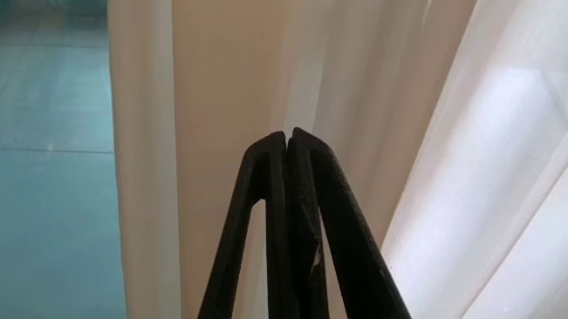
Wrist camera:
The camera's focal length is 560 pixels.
From where the camera stands, is point [557, 121] or point [452, 4] closer? Answer in a sentence.

Point [452, 4] is closer to the camera.

Which is nearest the camera out of point [503, 117] and point [85, 175]? Answer in a sentence.

Point [503, 117] sits closer.

Which is the more faraway one, point [354, 82] or point [500, 125]? Answer in a sentence.

It would be point [500, 125].

